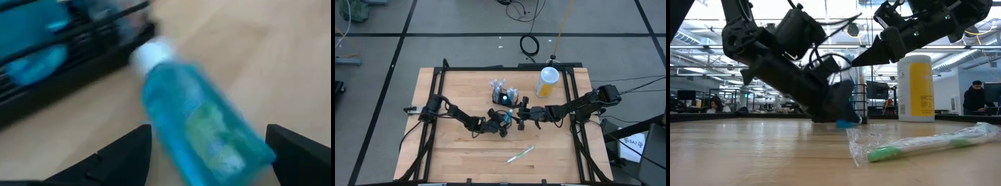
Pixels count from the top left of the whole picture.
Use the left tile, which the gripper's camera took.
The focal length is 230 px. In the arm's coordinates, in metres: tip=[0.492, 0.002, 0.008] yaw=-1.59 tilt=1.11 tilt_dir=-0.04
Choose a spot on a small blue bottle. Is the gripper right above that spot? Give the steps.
Small blue bottle: pixel (201, 136)
Where the gripper would land: (207, 132)
Error right in the picture: about -0.004 m
Error up in the picture: about -0.010 m
Picture right, in the arm's axes = (cos(yaw), sin(yaw)) = (cos(-1.59), sin(-1.59)) = (-0.019, -1.000)
Picture up, in the arm's axes = (-sin(yaw), cos(yaw)) = (1.000, -0.019)
Move = error right * picture right + error up * picture up = -0.004 * (-0.019, -1.000) + (-0.010) * (1.000, -0.019) = (-0.010, 0.004) m
Target = tip + move = (0.492, 0.002) + (-0.010, 0.004) = (0.482, 0.006) m
Length of the move = sqrt((-0.010)^2 + 0.004^2) = 0.011 m
Lined up (within 0.02 m)? 0.011 < 0.02, so yes
